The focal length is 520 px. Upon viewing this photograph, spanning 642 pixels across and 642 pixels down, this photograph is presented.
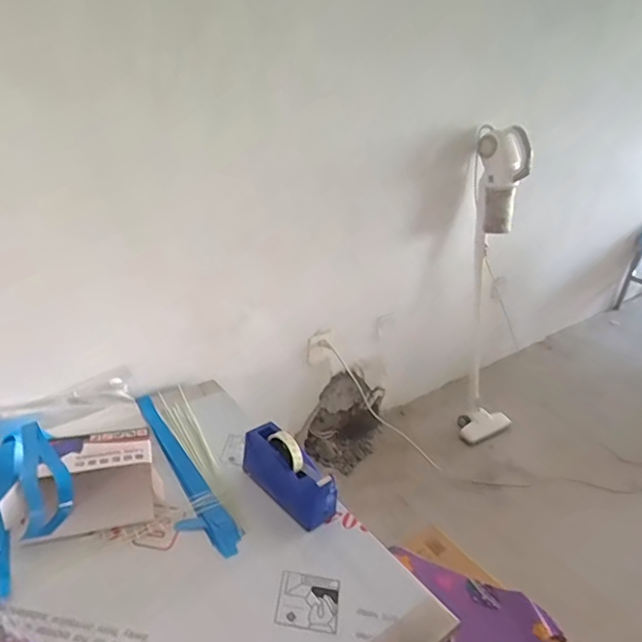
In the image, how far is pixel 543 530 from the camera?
153.4 cm

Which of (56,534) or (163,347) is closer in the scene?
(56,534)

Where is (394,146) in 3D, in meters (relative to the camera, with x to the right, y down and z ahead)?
(0.242, -0.574, 1.710)

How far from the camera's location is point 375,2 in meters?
1.43

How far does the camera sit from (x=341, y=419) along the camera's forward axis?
1855 millimetres

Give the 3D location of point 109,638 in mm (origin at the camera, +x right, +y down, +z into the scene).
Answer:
(-289, 434, 712)

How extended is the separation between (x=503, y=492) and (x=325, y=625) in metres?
1.02

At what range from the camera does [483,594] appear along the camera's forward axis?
1163 mm

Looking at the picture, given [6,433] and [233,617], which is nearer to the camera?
[233,617]

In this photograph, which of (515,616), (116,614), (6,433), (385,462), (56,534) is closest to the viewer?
(116,614)

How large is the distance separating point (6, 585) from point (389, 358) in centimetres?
134.9

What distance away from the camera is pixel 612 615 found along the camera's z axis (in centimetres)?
130.1

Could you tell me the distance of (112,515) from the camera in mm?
893

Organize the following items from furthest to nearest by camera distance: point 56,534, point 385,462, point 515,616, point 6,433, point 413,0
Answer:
point 385,462, point 413,0, point 515,616, point 6,433, point 56,534

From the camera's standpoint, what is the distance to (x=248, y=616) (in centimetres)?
75.8

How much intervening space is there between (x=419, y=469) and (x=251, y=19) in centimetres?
129.2

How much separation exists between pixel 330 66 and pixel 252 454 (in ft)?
4.19

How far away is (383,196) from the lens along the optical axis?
182.5cm

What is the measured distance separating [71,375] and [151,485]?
37.8cm

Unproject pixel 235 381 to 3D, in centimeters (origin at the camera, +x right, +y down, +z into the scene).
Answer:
(-22.3, 15.8, 135.2)

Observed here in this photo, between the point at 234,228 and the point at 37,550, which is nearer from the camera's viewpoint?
the point at 37,550

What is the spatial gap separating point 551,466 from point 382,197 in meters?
1.09

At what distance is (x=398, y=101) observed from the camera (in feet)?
5.33
